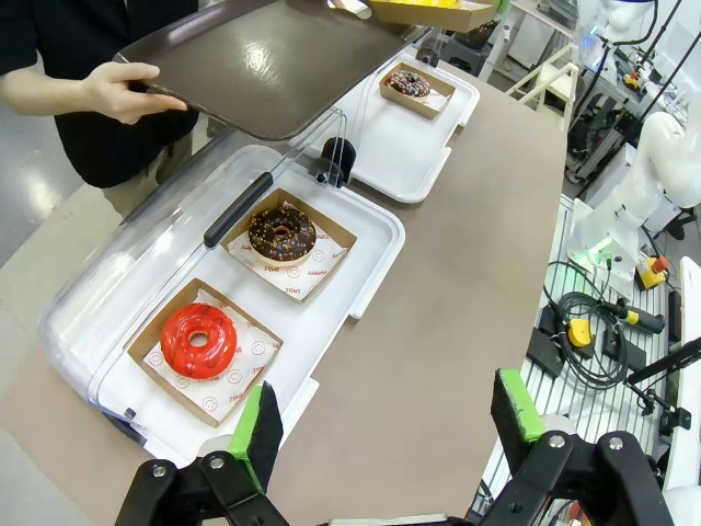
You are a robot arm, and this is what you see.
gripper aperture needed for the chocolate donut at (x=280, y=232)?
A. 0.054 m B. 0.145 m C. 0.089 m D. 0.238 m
C. 0.089 m
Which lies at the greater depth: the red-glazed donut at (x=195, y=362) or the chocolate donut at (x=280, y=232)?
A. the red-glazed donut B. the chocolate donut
B. the chocolate donut
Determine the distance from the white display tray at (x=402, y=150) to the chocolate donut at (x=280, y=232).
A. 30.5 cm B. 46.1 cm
A. 30.5 cm
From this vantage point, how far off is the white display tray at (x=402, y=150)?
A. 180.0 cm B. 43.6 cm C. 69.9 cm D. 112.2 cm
C. 69.9 cm
